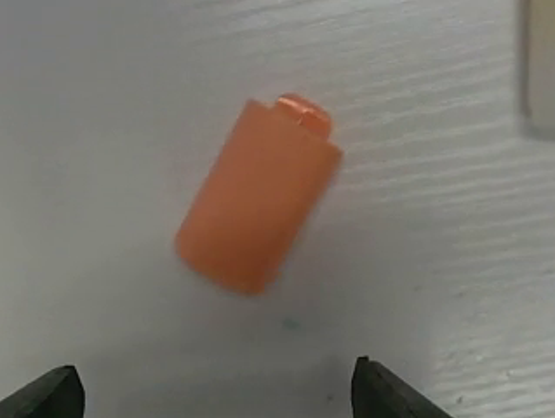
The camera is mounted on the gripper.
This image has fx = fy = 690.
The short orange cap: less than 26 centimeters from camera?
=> yes
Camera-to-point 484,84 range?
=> 16.0 centimeters
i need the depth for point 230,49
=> 16.3 centimeters
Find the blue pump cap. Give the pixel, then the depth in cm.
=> I'd need a view that shows the blue pump cap, and this one doesn't.
